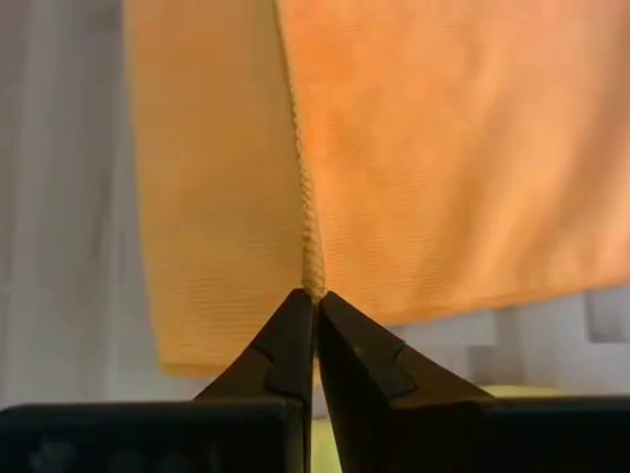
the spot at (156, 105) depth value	0.196 m.
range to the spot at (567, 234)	0.212 m.
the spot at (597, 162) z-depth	0.218 m.
